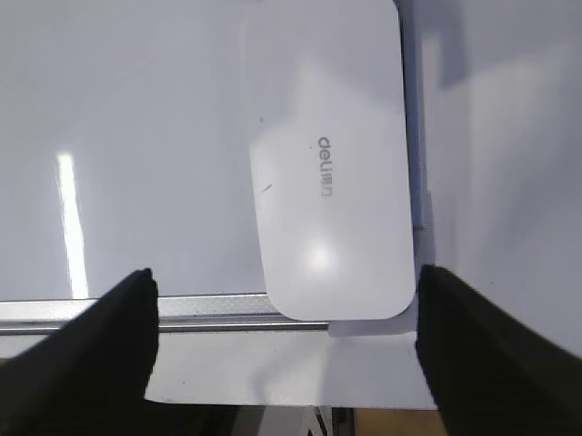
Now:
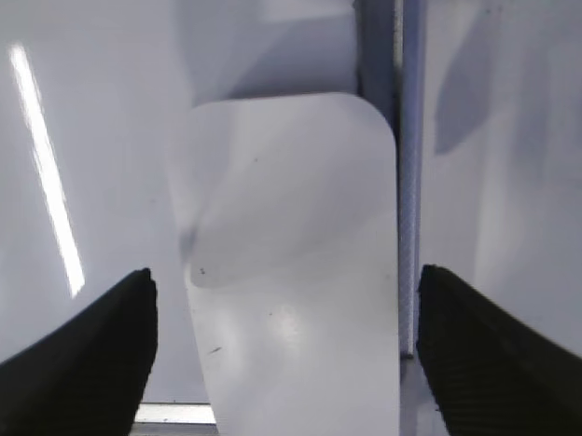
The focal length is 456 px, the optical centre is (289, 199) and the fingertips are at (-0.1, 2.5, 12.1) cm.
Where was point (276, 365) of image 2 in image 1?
[315, 194]
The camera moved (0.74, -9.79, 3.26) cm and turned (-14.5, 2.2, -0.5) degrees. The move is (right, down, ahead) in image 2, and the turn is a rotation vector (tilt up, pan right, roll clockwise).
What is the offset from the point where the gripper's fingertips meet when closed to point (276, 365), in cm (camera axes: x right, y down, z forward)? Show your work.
Match in image 1: (315, 194)
Lens distortion: small
Without the rotation = (315, 194) rotated by (14.5, -2.2, 0.5) degrees = (299, 76)
Disparity in y = 76 - 365 = -289 px
Pixels from centre = 76 - 199 = -123 px
Depth = (focal length * move down - pixels from centre * move ahead) / disparity = (456 * (-9.79) - (-123) * 3.26) / (-289) = (-4464.24 - (-400.98)) / (-289) = -4063.26 / (-289) = 14.1 cm
Right of the camera = (x - centre x) * depth / focal length = (276 - 289) * 14.1 / 456 = -0.4 cm
Down from the camera = (y - centre y) * depth / focal length = (365 - 199) * 14.1 / 456 = 5.1 cm
From the fingertips = (right, down, depth) - fingertips = (-0.4, 5.1, 14.1) - (-0.1, 2.5, 12.1) = (-0.3, 2.6, 2.0) cm
If I closed now, would that point be between the fingertips? no
